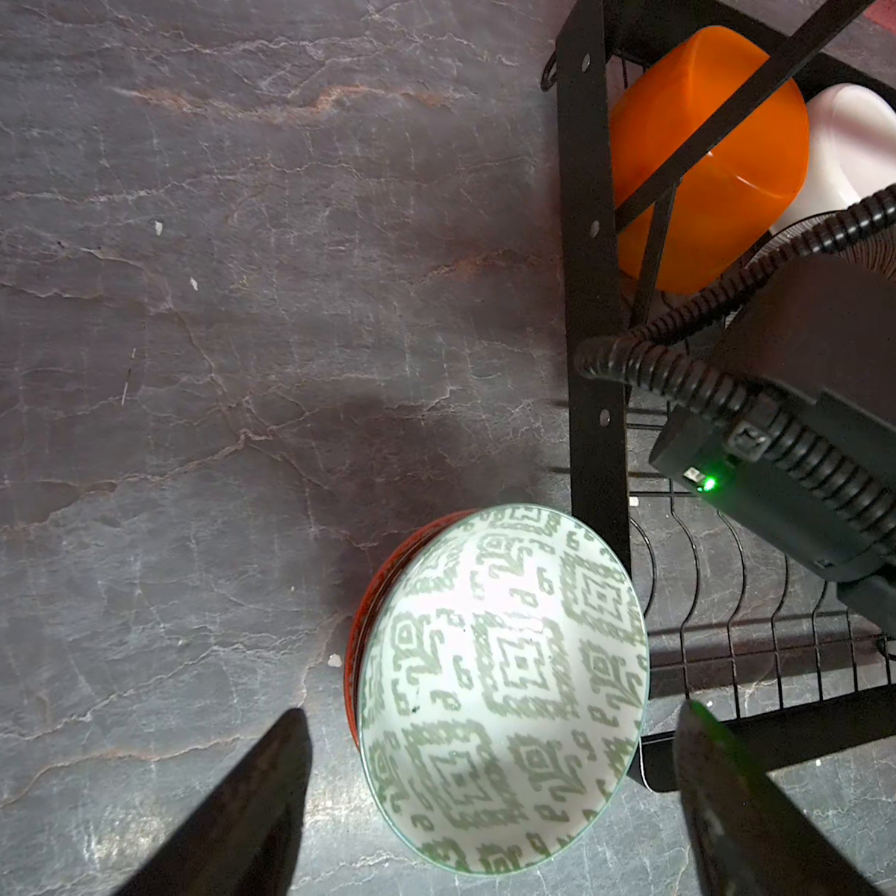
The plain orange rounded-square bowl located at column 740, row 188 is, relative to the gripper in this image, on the right.
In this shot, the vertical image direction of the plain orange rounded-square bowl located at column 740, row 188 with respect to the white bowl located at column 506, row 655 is up.
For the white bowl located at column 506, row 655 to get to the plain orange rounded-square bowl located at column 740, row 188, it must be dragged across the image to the right.
